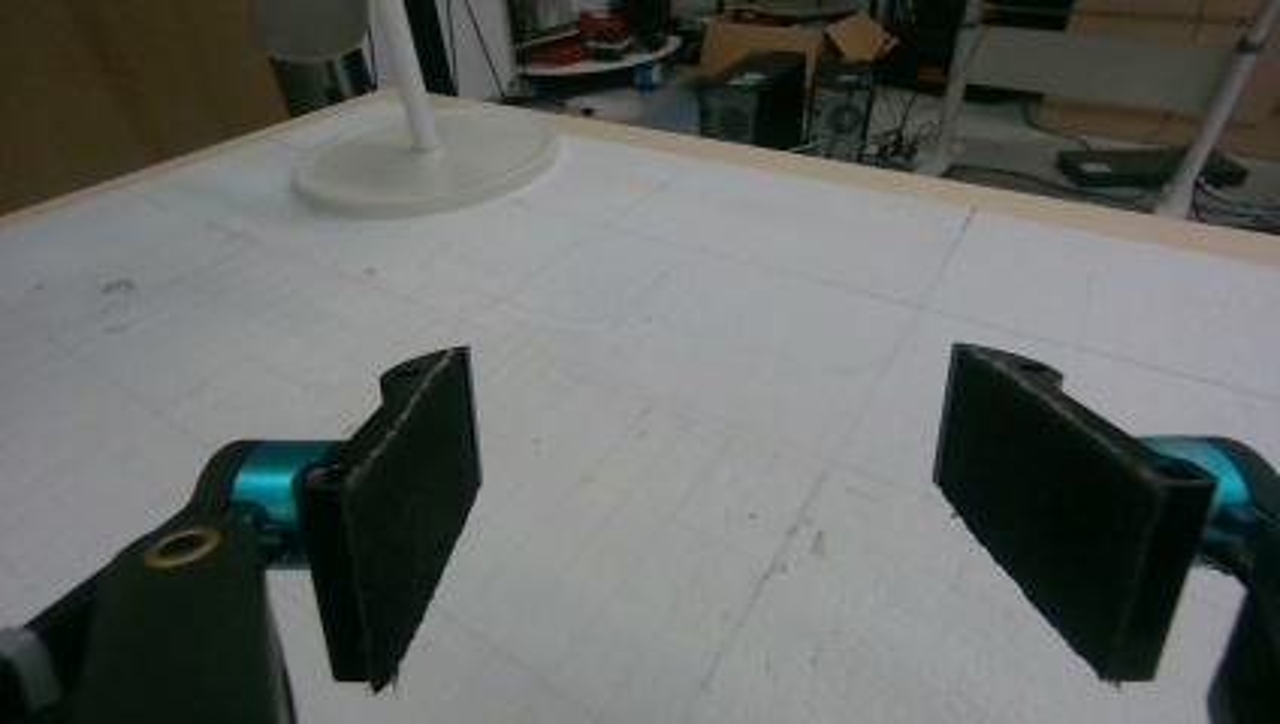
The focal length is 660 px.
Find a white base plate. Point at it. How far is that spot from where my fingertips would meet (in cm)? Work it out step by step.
Where the fingertips would meet: at (691, 399), depth ≈ 11.2 cm
White base plate: at (366, 176), depth ≈ 49.2 cm
Ahead = object depth − fingertip depth = 49.2 − 11.2 = 38.0 cm
Right of the fingertips ≈ -21.4 cm
Down from the fingertips ≈ -14.5 cm
Distance = √(ahead² + right² + down²) = √(38.0² + (-21.4)² + (-14.5)²) = 46.0 cm
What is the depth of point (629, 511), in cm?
24.2
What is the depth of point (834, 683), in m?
0.189
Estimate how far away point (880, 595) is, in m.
0.210
